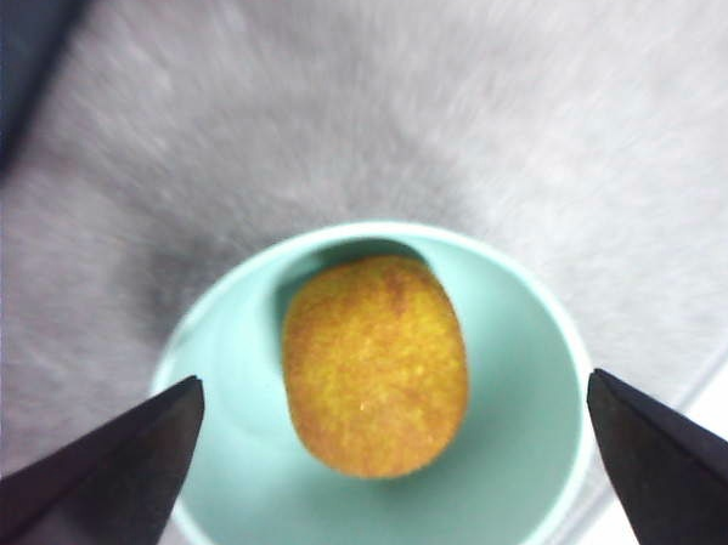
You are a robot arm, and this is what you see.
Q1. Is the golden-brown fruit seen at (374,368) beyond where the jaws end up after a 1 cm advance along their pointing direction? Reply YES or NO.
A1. YES

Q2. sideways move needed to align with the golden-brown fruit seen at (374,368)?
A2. Left by 0.8 cm

